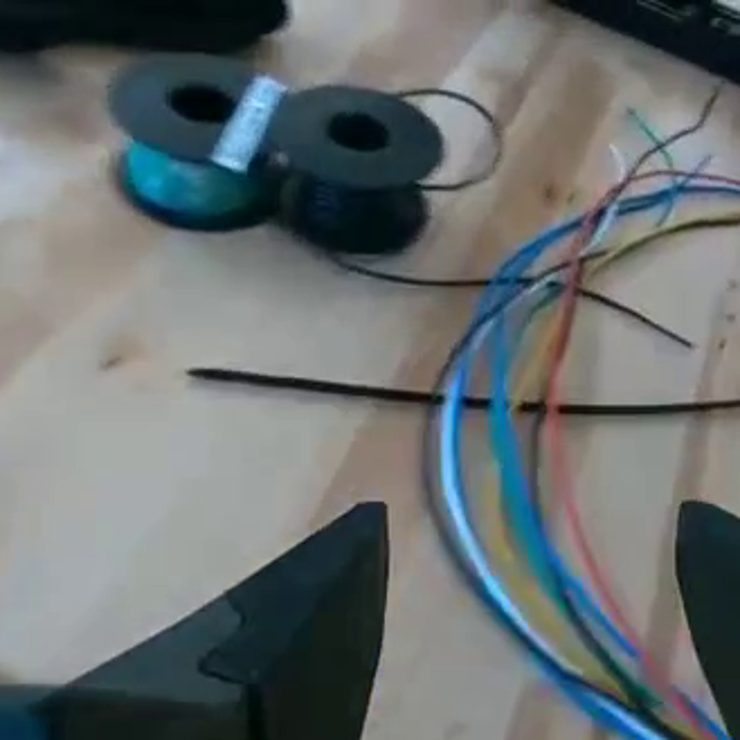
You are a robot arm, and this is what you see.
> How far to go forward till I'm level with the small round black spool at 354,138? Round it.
Roughly 22 cm ahead of the tips.
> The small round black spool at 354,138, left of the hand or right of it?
For the small round black spool at 354,138, it's left.
